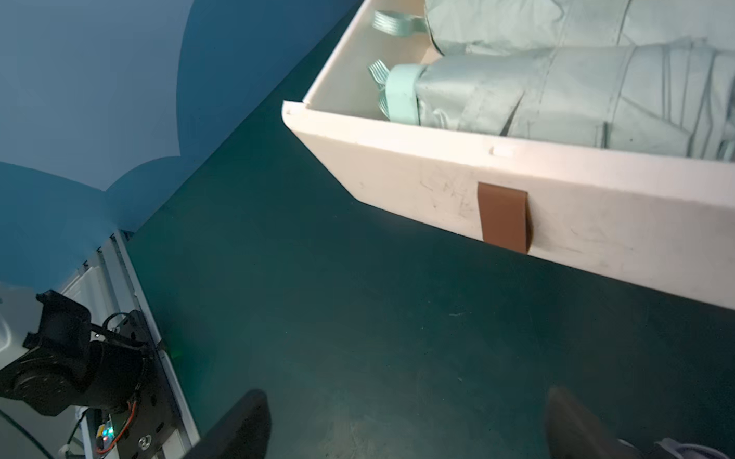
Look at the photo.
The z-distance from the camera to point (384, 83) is 9 in.
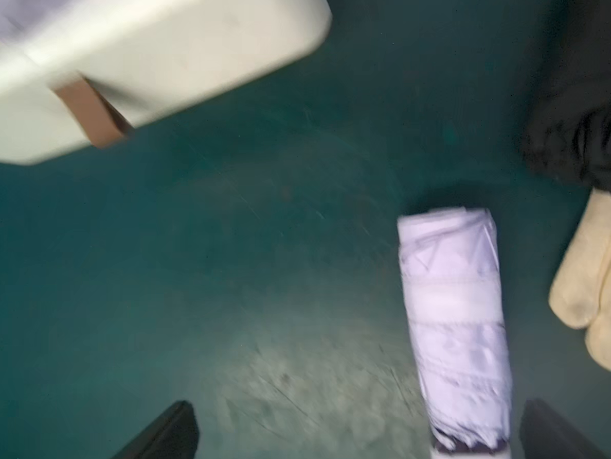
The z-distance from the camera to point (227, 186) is 13 in.
